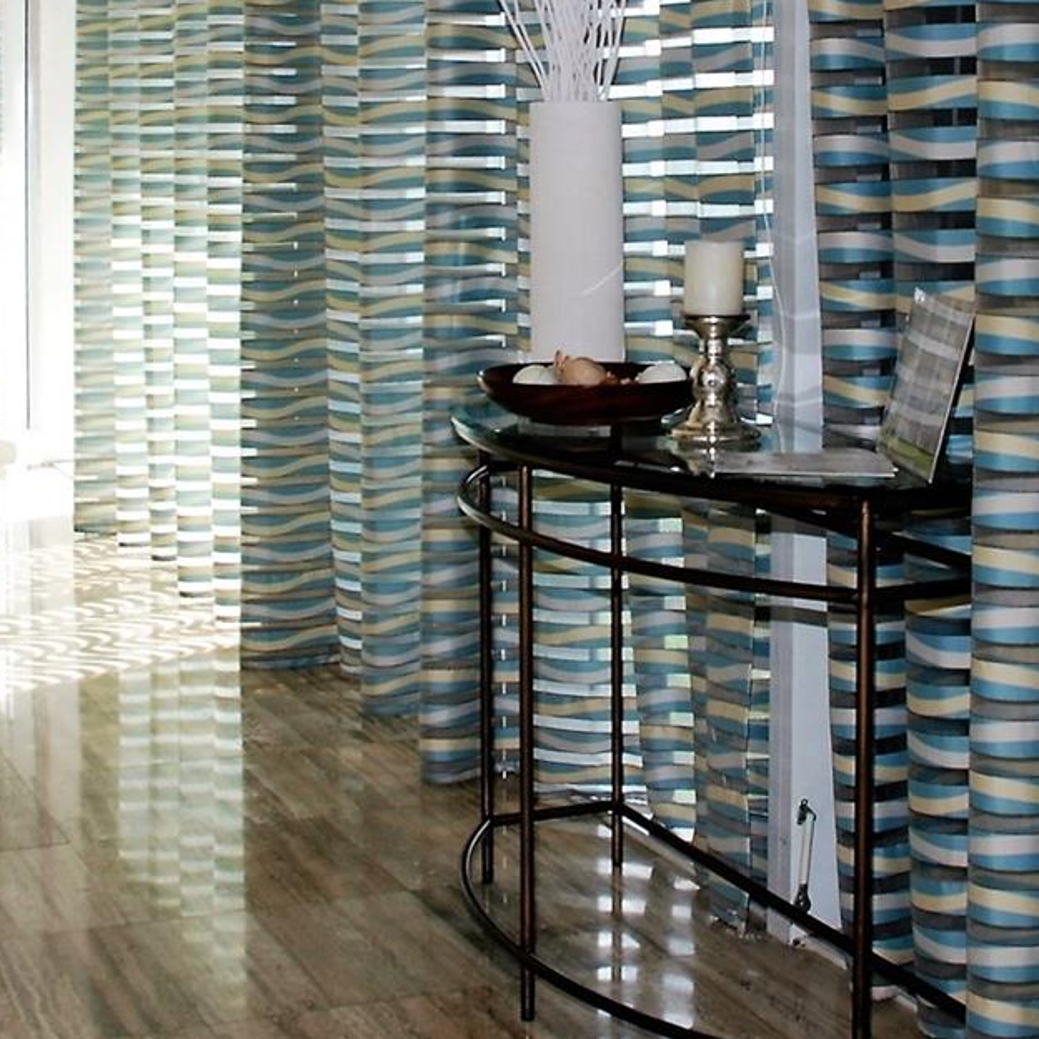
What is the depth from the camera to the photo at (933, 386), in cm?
258.7
